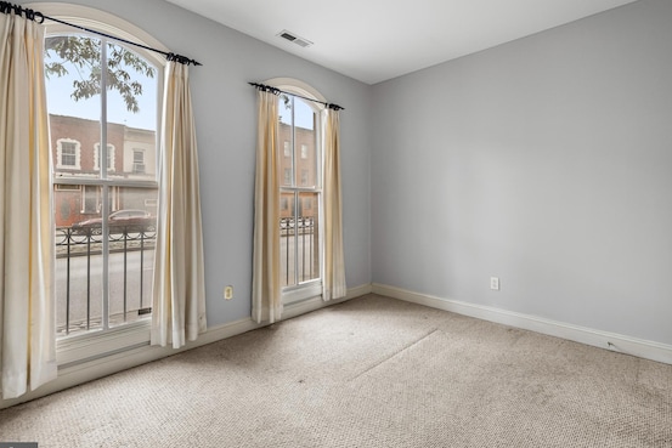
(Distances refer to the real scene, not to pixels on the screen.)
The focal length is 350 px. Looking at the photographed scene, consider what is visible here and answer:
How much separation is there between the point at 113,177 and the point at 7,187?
0.59 metres

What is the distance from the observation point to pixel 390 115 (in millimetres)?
4222

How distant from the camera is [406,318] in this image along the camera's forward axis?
3556 mm

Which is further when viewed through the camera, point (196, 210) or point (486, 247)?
point (486, 247)

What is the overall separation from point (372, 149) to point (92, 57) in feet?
9.80

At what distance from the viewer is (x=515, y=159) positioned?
321cm

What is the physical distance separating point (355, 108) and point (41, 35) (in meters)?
2.98

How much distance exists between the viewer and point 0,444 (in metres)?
1.73

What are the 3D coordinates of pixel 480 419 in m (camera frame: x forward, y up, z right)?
(1.91, -1.06, 0.79)

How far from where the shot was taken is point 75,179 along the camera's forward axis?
2306 millimetres

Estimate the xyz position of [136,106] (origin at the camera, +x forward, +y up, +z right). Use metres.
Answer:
(2.57, 0.88, -1.48)

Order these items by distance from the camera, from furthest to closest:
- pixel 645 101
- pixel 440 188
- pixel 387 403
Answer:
pixel 440 188 → pixel 645 101 → pixel 387 403

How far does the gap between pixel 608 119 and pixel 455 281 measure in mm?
1990

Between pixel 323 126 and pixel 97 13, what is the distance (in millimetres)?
2189

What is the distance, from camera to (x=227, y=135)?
3.01 metres

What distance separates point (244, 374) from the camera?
2439mm

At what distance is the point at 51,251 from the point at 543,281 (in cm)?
372

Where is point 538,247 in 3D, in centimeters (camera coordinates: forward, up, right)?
(311, -21, 184)

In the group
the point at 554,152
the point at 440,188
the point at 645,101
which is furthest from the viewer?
the point at 440,188

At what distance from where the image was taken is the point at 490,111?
11.0ft

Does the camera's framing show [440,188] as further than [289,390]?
Yes

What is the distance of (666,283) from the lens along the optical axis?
2.50 meters

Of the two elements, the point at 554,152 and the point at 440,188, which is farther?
the point at 440,188
